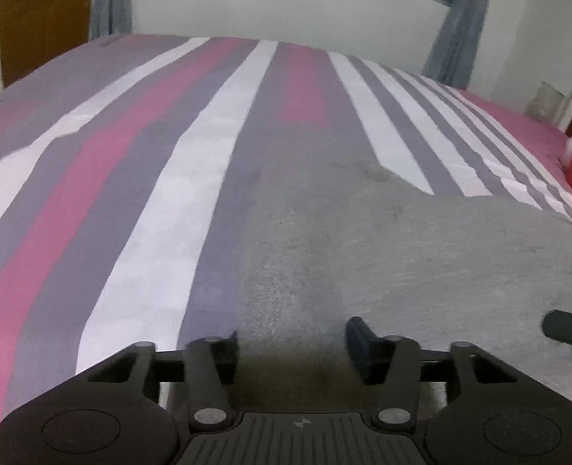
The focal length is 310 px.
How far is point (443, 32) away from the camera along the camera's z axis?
128.9 centimetres

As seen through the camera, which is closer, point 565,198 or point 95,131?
point 95,131

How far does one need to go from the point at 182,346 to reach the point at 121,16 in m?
1.763

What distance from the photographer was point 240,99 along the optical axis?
0.397 metres

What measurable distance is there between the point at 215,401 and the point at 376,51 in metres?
1.807

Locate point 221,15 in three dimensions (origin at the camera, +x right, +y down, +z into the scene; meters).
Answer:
(-0.353, -1.136, 1.303)

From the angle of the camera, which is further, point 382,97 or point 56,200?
point 382,97

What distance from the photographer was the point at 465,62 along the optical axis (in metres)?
1.320

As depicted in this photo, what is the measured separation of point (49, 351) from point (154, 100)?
0.347 meters

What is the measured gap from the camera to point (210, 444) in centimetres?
4.8

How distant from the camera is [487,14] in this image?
1.137 metres

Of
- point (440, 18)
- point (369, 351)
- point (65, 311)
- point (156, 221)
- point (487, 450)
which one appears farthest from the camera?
point (440, 18)

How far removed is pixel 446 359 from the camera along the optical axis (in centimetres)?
7.9

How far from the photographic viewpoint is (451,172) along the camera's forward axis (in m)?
0.347

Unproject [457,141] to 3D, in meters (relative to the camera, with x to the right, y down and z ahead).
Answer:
(0.282, -0.156, 0.443)

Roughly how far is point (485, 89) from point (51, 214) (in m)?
2.088

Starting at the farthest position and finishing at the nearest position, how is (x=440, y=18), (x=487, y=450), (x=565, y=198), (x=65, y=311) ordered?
(x=440, y=18) > (x=565, y=198) > (x=65, y=311) > (x=487, y=450)

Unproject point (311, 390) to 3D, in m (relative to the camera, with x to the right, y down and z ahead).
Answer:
(0.011, 0.071, 0.127)

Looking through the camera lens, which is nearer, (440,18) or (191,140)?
(191,140)

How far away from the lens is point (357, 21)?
4.381ft

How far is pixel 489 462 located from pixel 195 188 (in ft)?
0.811

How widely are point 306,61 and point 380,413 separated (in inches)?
28.91

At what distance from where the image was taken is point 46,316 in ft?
0.463
